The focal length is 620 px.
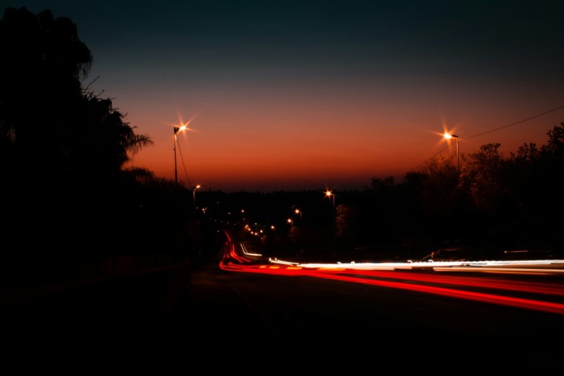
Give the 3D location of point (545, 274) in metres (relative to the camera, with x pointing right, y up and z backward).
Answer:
(13.15, -4.28, -30.70)

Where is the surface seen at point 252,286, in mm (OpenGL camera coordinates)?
(-1836, -6126, -38281)

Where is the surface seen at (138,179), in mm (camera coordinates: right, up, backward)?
(-8829, 551, -37844)

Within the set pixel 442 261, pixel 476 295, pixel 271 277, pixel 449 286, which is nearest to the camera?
pixel 476 295

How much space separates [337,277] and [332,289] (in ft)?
40.0

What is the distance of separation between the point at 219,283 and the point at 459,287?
69.1ft

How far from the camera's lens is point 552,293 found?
2233 cm

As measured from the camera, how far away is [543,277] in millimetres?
30688

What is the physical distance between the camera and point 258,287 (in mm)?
37250

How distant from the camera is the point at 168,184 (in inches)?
2053

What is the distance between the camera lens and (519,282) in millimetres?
28172

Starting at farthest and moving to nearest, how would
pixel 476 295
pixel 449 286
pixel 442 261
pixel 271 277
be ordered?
1. pixel 271 277
2. pixel 442 261
3. pixel 449 286
4. pixel 476 295

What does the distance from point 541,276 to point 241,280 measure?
75.4ft

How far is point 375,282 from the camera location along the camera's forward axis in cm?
3541

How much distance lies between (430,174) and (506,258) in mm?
20810

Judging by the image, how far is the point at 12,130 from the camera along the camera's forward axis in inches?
904

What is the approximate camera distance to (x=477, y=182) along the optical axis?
43531mm

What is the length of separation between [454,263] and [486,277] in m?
6.13

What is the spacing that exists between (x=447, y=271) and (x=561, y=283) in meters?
14.2

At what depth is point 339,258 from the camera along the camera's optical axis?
3137 inches

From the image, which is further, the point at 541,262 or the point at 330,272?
the point at 330,272

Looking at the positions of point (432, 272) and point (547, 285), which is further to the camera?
point (432, 272)

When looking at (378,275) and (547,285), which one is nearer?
(547,285)
